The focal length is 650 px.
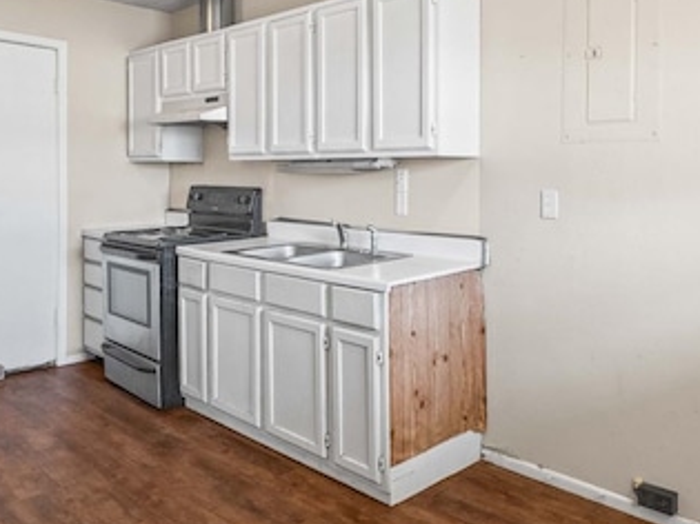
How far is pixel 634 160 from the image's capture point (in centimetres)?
241

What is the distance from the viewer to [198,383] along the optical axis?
3.56m

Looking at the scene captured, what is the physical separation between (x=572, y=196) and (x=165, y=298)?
2.20 metres

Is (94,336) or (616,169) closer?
(616,169)

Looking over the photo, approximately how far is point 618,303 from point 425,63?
1262 millimetres

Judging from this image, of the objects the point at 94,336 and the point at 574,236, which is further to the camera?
the point at 94,336

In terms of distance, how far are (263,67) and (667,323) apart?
2359 millimetres

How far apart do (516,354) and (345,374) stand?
764 millimetres

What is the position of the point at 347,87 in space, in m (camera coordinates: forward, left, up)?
(3.05, 0.01, 0.84)

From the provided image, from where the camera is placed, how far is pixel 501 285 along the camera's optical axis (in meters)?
2.91

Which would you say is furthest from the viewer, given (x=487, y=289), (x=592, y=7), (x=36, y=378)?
(x=36, y=378)

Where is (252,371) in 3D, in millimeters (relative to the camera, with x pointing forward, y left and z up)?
(3187, 449, -502)

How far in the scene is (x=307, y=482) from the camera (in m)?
2.90

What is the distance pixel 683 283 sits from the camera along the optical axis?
2.33 meters

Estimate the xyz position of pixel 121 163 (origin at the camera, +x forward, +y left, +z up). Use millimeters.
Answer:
(4706, 1609, 719)

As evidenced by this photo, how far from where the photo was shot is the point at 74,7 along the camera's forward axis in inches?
171

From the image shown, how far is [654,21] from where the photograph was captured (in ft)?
7.51

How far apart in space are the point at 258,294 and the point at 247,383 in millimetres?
444

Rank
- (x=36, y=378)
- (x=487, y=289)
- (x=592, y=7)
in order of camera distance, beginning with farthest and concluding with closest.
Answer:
1. (x=36, y=378)
2. (x=487, y=289)
3. (x=592, y=7)

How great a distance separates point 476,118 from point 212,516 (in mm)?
1965

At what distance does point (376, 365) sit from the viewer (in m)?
2.60

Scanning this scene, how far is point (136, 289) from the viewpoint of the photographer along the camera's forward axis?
3.80 meters

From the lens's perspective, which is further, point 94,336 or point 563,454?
point 94,336
